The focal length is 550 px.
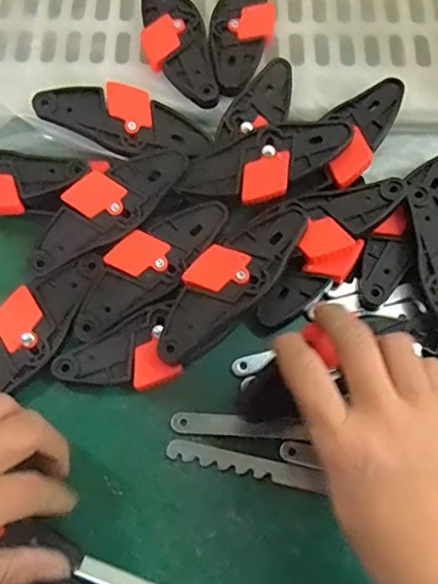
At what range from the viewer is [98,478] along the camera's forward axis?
1.107ft

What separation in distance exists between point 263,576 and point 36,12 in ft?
1.415

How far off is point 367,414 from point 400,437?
0.68 inches

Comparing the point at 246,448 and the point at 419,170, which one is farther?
the point at 419,170

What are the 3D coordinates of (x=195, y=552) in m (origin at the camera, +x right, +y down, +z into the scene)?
(-0.014, 0.153, 0.327)

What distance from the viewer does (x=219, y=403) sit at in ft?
1.155

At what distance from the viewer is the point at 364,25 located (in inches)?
16.79

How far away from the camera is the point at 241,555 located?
1.072 feet

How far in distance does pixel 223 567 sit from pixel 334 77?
0.338 meters

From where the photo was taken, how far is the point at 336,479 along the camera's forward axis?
0.259 m

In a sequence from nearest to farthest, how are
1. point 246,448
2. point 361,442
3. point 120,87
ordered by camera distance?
point 361,442 → point 246,448 → point 120,87

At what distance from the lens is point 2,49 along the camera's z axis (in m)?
0.416

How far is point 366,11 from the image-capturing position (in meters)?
0.431

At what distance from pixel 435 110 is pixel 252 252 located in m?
0.182

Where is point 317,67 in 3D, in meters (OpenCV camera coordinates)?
(0.073, -0.166, 0.412)

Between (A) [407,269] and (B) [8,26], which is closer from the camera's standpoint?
(A) [407,269]

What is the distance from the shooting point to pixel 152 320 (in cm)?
36.0

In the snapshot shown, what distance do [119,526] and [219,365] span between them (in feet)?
0.372

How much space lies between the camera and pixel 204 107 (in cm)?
39.9

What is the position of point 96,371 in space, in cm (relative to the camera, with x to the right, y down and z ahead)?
(-7.8, 5.0, 35.2)

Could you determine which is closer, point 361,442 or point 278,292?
point 361,442

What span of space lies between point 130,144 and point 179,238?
0.079 meters

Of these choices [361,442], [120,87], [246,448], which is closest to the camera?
[361,442]
